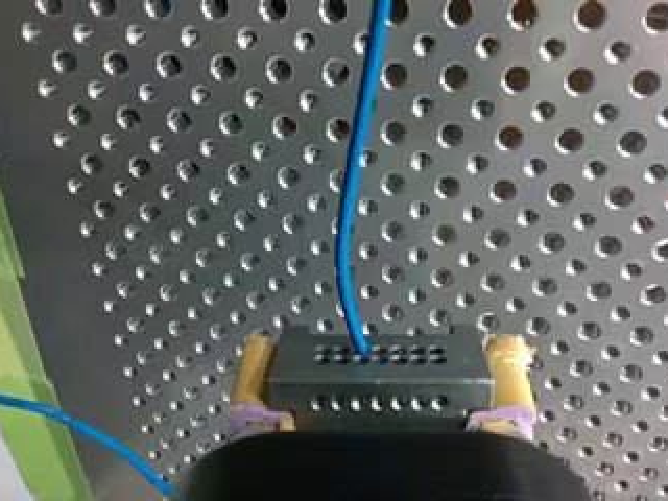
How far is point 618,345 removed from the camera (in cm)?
24.8

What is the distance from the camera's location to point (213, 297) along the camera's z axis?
0.927 ft

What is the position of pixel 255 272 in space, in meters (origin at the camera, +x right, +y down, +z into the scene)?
(-0.033, 0.009, 0.267)

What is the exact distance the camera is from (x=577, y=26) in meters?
0.191

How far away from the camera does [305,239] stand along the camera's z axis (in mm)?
253

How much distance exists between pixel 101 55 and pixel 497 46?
0.452 feet

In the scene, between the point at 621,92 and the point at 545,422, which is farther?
the point at 545,422

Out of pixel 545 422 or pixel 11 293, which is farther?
pixel 11 293

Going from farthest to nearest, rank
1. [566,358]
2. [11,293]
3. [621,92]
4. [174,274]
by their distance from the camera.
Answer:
[11,293] > [174,274] > [566,358] > [621,92]

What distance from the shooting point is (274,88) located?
22.3 centimetres

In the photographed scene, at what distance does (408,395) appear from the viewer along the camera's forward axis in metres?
0.110

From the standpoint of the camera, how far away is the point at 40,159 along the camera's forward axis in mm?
260

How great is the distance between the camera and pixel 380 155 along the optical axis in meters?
0.227

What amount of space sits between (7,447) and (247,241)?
0.728ft

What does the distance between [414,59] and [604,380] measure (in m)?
0.156

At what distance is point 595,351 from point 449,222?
8.4 cm

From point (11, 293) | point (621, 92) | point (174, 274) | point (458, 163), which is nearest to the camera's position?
point (621, 92)

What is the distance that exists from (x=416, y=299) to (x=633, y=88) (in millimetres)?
113

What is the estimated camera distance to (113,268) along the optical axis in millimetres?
282

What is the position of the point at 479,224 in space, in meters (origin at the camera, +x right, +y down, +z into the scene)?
(0.055, -0.010, 0.234)

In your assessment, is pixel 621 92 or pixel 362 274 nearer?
pixel 621 92

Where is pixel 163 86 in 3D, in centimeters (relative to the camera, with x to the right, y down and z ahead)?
(-6.1, -5.9, 23.2)
